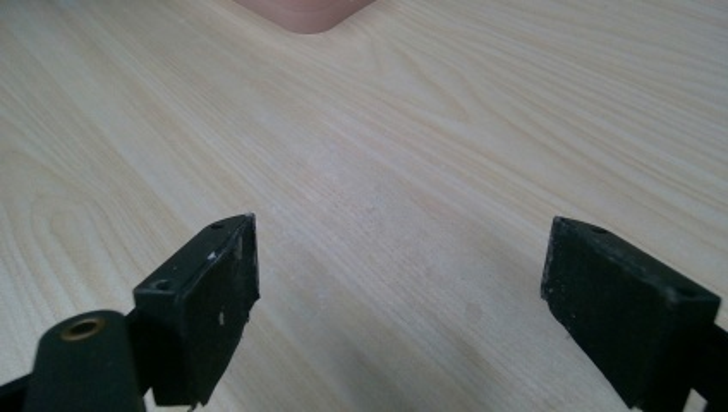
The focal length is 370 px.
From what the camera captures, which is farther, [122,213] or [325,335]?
[122,213]

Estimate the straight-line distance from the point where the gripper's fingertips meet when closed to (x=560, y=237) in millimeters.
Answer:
45

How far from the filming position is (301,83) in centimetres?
20.1

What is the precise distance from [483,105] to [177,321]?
0.174 meters

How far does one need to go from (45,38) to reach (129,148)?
117mm

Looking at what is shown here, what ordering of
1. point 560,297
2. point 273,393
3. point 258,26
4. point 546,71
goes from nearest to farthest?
1. point 560,297
2. point 273,393
3. point 546,71
4. point 258,26

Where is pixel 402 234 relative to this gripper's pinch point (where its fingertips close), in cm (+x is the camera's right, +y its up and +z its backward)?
(0.7, -0.5, -4.0)

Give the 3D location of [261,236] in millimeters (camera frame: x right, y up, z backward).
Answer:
(-41, -12, -152)

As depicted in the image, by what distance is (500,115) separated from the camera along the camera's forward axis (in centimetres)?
18.8

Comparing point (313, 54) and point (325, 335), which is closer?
point (325, 335)

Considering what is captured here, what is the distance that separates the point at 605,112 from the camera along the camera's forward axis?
0.618ft

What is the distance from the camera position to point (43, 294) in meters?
0.139

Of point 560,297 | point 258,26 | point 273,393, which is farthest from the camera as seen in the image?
point 258,26

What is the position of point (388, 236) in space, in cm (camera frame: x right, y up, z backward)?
(1.0, -1.2, -15.2)

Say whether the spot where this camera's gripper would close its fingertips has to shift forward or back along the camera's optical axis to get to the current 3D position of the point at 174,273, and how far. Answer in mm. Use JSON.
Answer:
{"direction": "back", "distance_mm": 45}

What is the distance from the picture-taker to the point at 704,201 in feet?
0.523

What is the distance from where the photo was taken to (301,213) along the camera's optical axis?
158 millimetres

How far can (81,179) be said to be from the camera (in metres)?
0.168

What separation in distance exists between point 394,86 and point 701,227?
0.151m

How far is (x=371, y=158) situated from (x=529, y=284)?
8.5cm

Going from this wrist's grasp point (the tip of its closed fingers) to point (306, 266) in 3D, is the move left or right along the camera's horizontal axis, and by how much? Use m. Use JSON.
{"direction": "left", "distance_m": 0.031}

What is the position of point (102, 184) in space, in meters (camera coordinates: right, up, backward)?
(-0.117, 0.009, -0.166)

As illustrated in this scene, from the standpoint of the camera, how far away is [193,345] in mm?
66

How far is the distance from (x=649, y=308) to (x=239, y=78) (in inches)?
7.96

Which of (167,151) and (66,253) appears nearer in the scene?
(66,253)

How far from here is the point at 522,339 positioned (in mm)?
130
